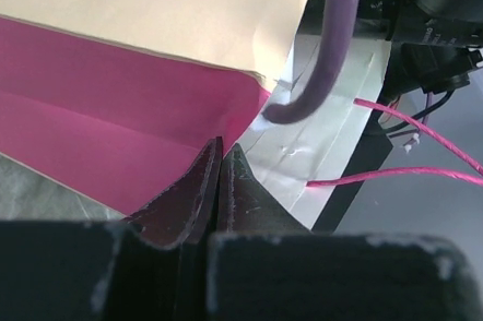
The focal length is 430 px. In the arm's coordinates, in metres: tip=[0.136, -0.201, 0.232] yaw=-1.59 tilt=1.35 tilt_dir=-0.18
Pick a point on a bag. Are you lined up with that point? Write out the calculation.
Bag: pixel (98, 1)
Where the gripper would land if lowered straight down: (62, 220)
Offset right in the image ~ -0.050 m, after correcting for the viewing angle (in raw pixels, the point is right of the landing spot)
Offset up in the image ~ 0.043 m
Image right, in the arm's axes = (cos(yaw), sin(yaw)) = (cos(-1.59), sin(-1.59)) = (-0.019, -1.000)
Image up, in the arm's axes = (-sin(yaw), cos(yaw)) = (1.000, -0.019)
Move = offset right * image right + offset up * image up = -0.050 * (-0.019, -1.000) + 0.043 * (1.000, -0.019) = (0.044, 0.049) m
Target = tip + move = (0.136, -0.201) + (0.044, 0.049) = (0.180, -0.152) m
Length of the move = sqrt(0.044**2 + 0.049**2) = 0.066 m
Lined up (within 0.02 m)? 0.066 >= 0.02, so no
